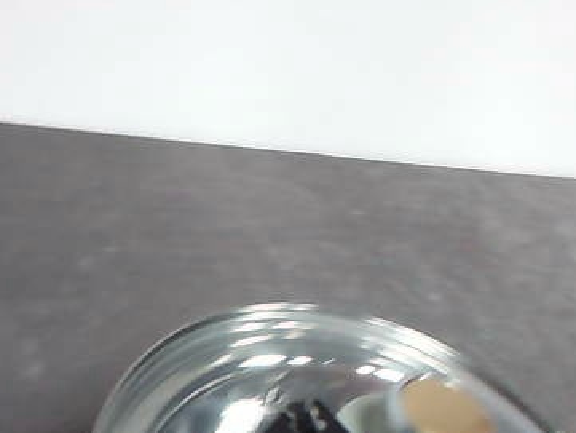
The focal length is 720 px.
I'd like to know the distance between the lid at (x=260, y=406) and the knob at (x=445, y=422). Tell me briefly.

Around 5.0 inches, point to point.

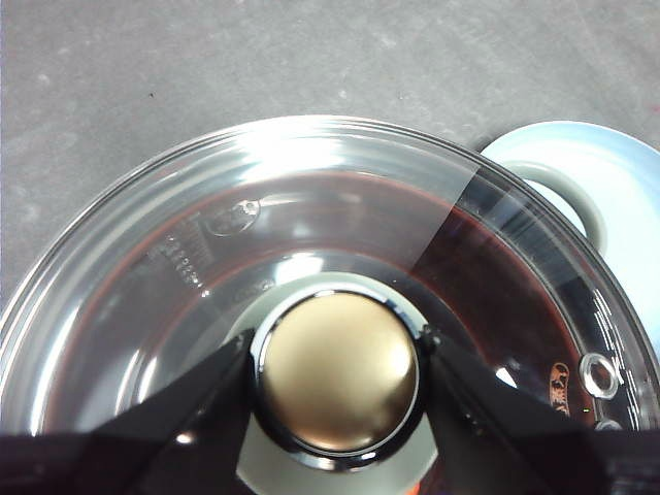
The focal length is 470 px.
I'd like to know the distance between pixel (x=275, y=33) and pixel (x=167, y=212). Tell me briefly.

Around 10.9 inches, point to point.

